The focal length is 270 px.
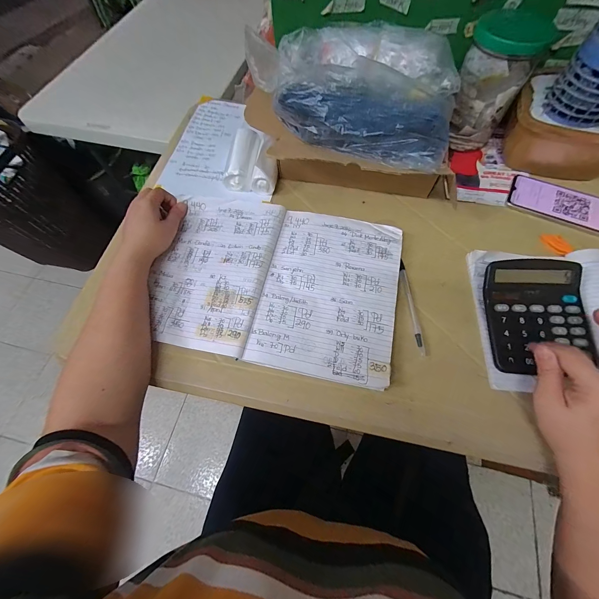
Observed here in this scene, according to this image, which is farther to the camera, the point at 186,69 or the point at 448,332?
the point at 186,69

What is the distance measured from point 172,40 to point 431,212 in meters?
1.574

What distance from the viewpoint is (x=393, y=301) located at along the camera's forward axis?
37.3 cm

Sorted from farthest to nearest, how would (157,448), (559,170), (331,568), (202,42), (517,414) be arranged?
(202,42) > (157,448) > (559,170) > (517,414) > (331,568)

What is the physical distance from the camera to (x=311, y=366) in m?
0.339

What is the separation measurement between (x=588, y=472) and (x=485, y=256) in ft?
0.855

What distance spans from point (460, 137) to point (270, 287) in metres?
0.432

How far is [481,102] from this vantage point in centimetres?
42.7

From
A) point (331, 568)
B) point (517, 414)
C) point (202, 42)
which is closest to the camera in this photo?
point (331, 568)

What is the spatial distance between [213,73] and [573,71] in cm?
166.0

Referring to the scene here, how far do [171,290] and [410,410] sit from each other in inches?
14.21

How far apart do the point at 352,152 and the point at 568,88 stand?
0.302 m

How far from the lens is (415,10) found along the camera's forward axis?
0.412m

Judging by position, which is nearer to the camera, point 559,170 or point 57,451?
point 57,451

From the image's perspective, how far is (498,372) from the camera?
1.101 feet

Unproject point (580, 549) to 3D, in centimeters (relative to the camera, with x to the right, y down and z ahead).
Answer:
(26.4, 23.4, 25.4)

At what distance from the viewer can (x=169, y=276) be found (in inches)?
15.92

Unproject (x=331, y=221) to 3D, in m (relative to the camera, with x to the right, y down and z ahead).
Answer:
(0.050, -0.122, 0.422)

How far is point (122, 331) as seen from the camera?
32.0cm

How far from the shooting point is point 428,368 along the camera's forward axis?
34.8 cm

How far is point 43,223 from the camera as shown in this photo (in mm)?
965

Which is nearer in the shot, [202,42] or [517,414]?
[517,414]

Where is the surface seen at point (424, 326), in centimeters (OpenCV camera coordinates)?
(17.0, 3.7, 36.9)
